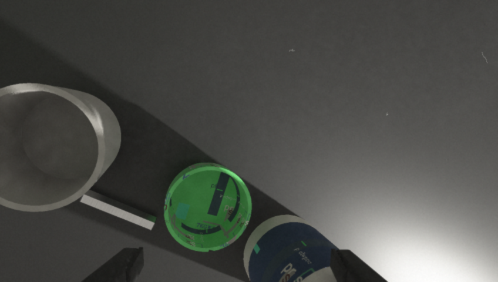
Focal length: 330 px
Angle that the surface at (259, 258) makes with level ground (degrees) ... 90
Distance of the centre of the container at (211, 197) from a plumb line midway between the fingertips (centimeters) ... 1
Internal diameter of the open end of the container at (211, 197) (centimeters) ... 5
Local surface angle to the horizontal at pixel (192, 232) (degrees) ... 82
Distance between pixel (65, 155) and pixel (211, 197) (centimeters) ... 9
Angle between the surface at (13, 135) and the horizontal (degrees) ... 89
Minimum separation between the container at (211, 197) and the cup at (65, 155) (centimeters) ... 3
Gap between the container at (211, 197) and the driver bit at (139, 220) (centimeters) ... 1
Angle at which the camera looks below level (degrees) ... 75
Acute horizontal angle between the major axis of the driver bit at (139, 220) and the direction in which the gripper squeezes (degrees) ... 27
